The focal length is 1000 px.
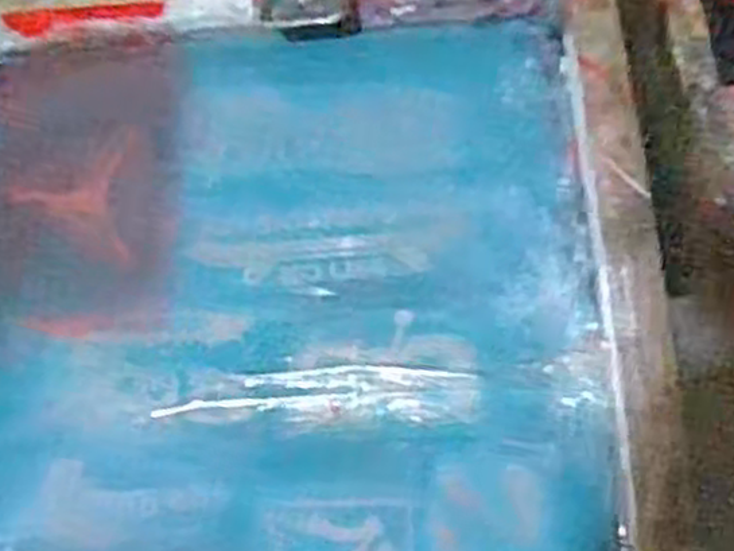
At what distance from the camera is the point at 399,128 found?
664 millimetres

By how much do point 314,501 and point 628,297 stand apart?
0.200 m

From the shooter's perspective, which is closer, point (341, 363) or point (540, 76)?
point (341, 363)

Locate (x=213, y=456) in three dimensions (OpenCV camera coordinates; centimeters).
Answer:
(-8.3, 9.9, 54.2)

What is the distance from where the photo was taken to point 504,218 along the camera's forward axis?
62.0cm

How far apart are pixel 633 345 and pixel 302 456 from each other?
0.608 ft

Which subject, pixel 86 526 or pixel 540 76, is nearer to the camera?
pixel 86 526

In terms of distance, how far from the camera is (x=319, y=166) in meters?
0.647

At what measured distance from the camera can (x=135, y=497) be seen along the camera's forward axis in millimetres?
530

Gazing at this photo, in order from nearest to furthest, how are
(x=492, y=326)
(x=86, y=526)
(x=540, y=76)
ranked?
1. (x=86, y=526)
2. (x=492, y=326)
3. (x=540, y=76)

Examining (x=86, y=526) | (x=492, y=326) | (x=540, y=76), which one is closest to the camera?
(x=86, y=526)

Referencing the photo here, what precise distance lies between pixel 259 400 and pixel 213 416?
0.087 ft

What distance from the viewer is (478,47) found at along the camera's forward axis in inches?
27.46

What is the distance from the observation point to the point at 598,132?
608mm

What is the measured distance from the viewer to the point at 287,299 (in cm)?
59.5

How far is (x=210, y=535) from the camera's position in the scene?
0.518m

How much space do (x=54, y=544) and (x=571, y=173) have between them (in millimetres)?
371

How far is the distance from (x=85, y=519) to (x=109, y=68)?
0.318 metres

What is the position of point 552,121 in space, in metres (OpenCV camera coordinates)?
(0.119, -0.096, 0.654)

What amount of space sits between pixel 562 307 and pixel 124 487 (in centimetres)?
26.4

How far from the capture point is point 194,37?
2.316 feet

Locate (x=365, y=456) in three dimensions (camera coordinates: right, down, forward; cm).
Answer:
(-0.1, 9.8, 53.6)
